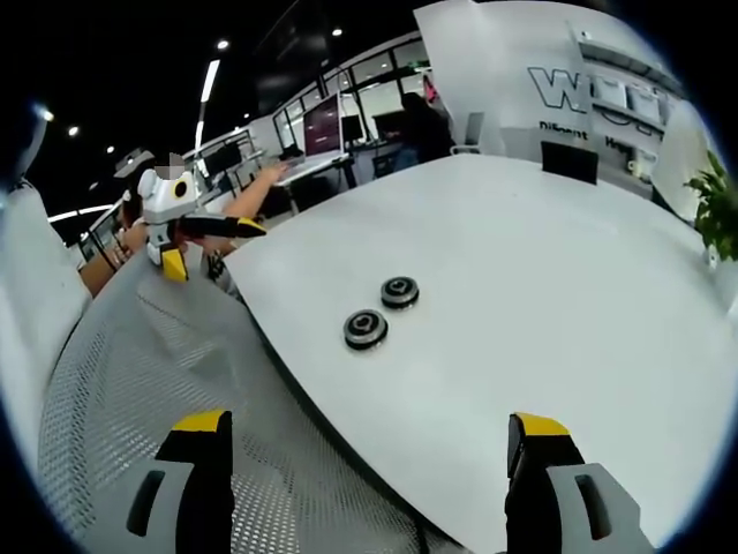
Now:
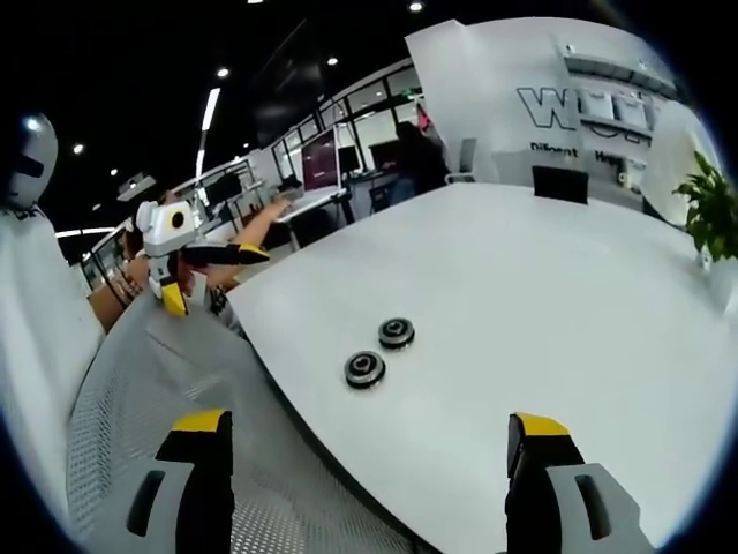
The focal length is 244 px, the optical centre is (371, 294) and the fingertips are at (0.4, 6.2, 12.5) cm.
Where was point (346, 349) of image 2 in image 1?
[346, 309]
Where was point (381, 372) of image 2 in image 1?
[383, 332]
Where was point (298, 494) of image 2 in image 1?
[291, 464]
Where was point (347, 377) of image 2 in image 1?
[346, 337]
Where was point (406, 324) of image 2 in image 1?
[410, 283]
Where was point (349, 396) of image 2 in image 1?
[349, 357]
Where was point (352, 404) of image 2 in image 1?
[351, 366]
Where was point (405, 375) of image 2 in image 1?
[408, 337]
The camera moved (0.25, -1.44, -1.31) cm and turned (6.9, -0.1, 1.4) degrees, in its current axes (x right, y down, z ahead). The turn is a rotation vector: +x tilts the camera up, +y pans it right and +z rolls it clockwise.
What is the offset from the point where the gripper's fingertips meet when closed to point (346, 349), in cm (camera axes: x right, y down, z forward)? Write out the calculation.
Same point in image 1: (346, 309)
Lens distortion: small
With the camera's turn undone = (346, 309) rotated by (-6.9, 0.1, -1.4) degrees = (347, 339)
Parallax in y = 339 − 349 = -10 px
Pixels from centre = 339 − 294 = 45 px
Depth = (focal length × move down − pixels from centre × move ahead) / parallax = (244 × (-1.44) − 45 × (-1.31)) / (-10) = (-351.36 − (-58.95)) / (-10) = -292.41 / (-10) = 29.2 cm
Right of the camera = (x − centre x) × depth / focal length = (346 − 371) × 29.2 / 244 = -3.0 cm
Down from the camera = (y − centre y) × depth / focal length = (349 − 294) × 29.2 / 244 = 6.6 cm
From the fingertips = (right, down, depth) − fingertips = (-3.0, 6.6, 29.2) − (0.4, 6.2, 12.5) = (-3.4, 0.4, 16.7) cm
Is that point where the fingertips would close? no
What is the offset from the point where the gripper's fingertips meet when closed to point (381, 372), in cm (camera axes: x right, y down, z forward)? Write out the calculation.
Same point in image 1: (383, 332)
Lens distortion: small
With the camera's turn undone = (383, 332) rotated by (-6.9, 0.1, -1.4) degrees = (385, 363)
Parallax in y = 363 − 372 = -9 px, too small to triangulate
Estimated depth ≈ 24.3 cm
Right of the camera ≈ 1.1 cm
Down from the camera ≈ 8.1 cm
From the fingertips = (right, down, depth) − fingertips = (1.1, 8.1, 24.3) − (0.4, 6.2, 12.5) = (0.7, 1.9, 11.8) cm
Is that point where the fingertips would close? no
